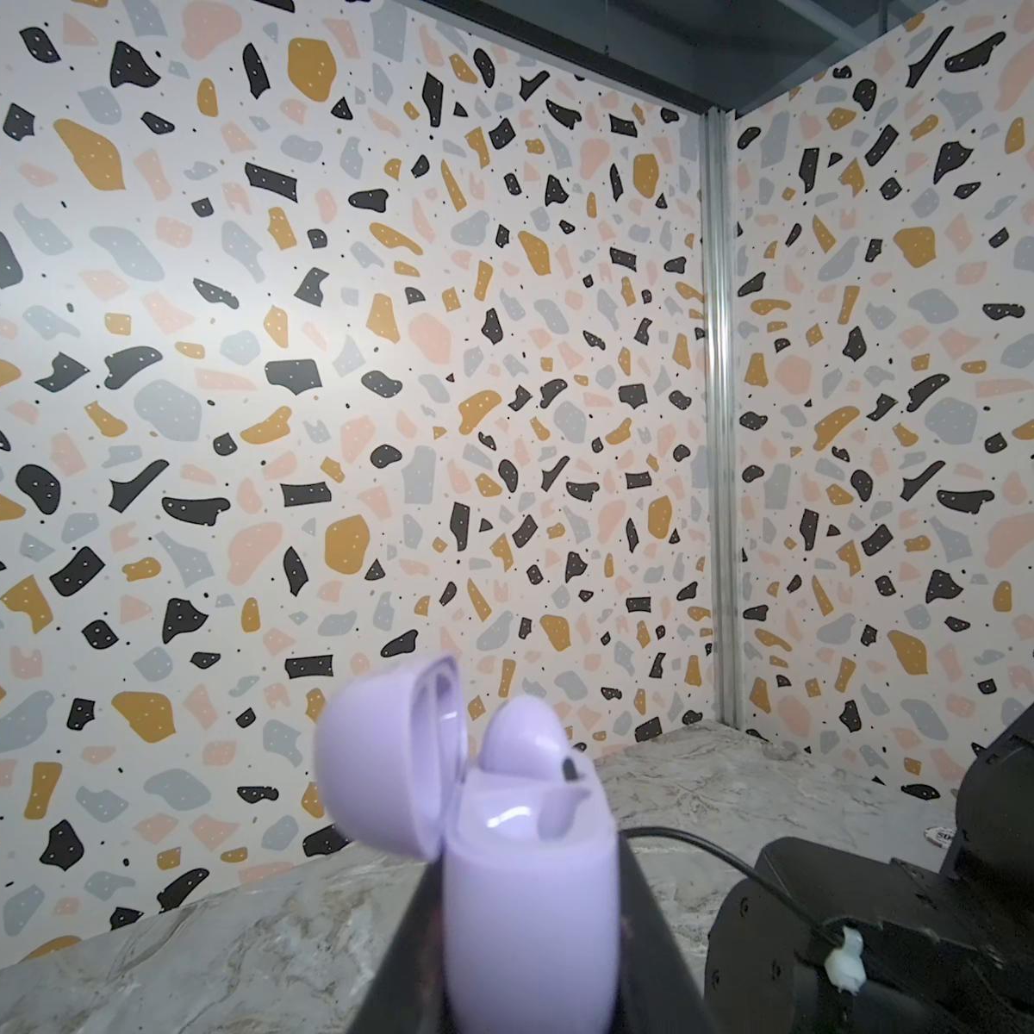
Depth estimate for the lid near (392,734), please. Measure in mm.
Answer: 76
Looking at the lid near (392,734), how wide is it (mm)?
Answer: 22
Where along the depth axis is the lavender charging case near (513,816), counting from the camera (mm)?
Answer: 78
